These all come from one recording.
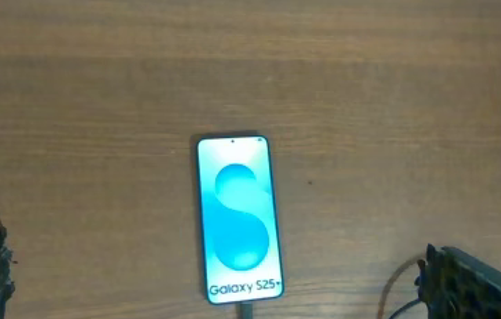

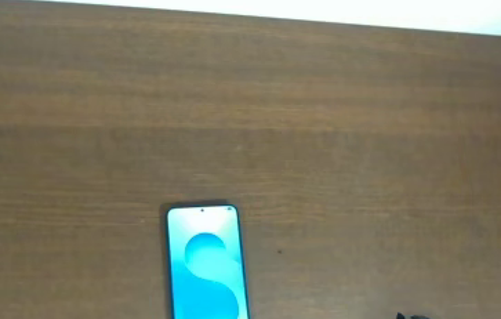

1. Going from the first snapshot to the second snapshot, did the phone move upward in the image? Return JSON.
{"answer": "no"}
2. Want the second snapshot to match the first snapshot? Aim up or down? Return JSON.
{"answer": "down"}
